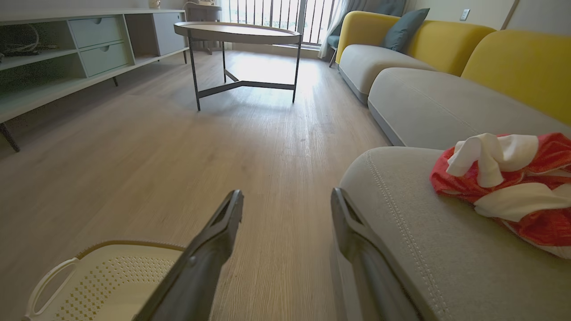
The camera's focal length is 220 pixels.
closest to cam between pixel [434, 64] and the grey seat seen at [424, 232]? the grey seat seen at [424, 232]
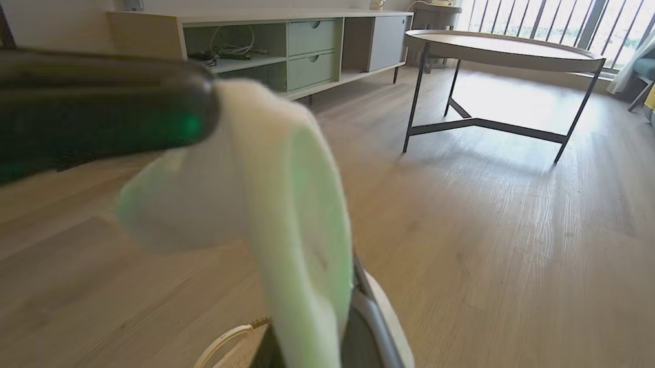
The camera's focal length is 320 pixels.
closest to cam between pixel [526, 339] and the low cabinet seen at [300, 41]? pixel [526, 339]
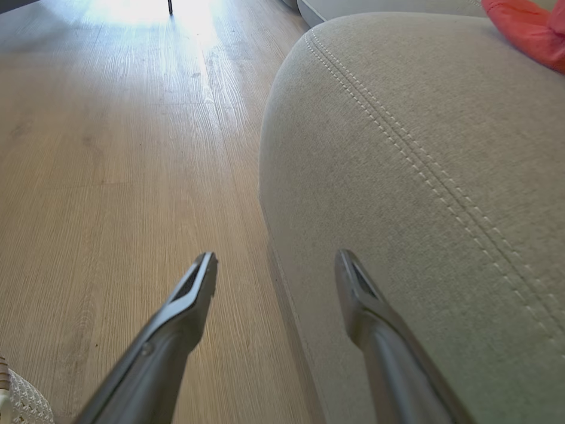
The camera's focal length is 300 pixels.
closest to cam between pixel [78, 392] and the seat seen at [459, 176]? the seat seen at [459, 176]
